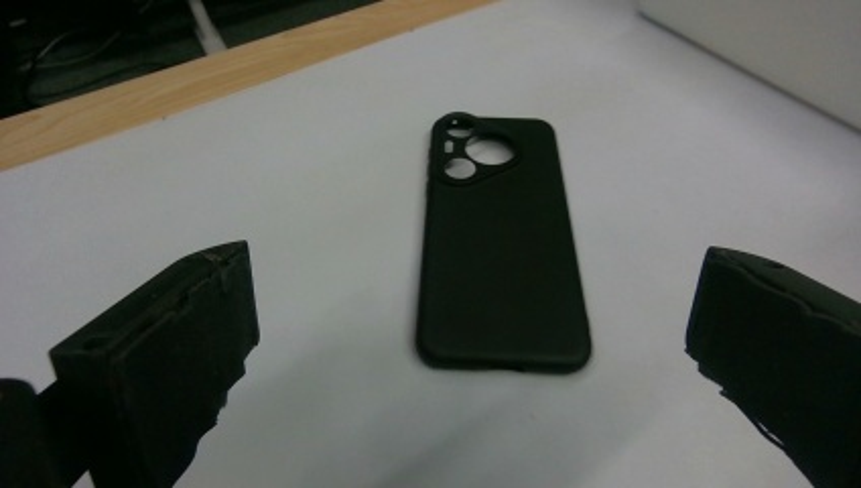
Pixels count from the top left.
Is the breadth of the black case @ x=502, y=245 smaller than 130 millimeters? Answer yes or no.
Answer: Yes.
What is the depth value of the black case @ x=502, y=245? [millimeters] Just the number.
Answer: 222
